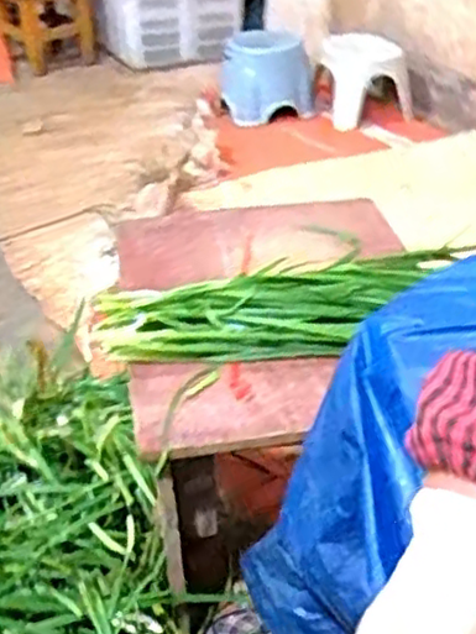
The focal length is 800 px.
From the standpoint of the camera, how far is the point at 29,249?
59.78 inches

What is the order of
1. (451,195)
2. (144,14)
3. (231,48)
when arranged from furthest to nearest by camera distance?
(144,14) > (231,48) > (451,195)

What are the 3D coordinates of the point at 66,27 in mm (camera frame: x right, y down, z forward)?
(-464, -771, 2343)

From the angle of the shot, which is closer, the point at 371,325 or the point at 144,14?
the point at 371,325

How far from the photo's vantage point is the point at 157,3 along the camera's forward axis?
220.1 cm

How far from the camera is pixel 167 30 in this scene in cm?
222.5

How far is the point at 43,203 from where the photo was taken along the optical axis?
5.531ft

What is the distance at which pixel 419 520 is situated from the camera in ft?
1.281

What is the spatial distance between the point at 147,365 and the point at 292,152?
1.257m

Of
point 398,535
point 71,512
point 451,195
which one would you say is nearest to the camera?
point 398,535

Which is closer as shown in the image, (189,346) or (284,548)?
(284,548)

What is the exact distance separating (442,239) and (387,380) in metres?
1.235

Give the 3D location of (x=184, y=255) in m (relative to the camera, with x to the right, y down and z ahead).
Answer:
(-0.058, -0.065, 0.915)

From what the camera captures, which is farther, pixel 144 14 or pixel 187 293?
pixel 144 14

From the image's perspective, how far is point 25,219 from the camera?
5.330 ft

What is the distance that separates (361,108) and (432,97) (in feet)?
0.564

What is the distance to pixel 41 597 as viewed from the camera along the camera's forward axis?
690 mm

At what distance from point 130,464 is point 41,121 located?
1.412 metres

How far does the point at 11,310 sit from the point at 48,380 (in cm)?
54.6

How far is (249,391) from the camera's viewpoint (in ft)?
2.279

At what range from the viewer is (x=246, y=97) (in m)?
1.960

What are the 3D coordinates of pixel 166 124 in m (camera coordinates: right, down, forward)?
(-0.179, -0.475, 2.130)

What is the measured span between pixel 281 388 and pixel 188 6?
5.523 ft
